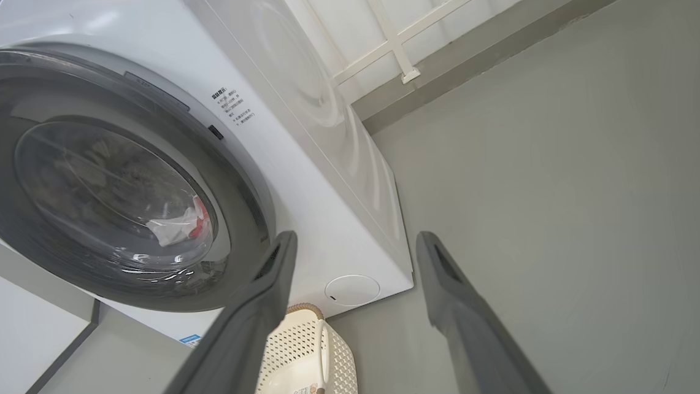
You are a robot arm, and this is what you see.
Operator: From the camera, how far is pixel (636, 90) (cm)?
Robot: 63.8 centimeters
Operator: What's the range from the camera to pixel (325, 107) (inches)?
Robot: 22.5 inches
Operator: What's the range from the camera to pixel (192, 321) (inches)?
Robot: 26.4 inches
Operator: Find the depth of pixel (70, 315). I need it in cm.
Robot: 141.2 centimeters
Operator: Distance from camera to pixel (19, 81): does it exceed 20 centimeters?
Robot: yes
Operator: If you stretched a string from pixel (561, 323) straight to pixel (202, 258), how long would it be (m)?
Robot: 0.580 meters
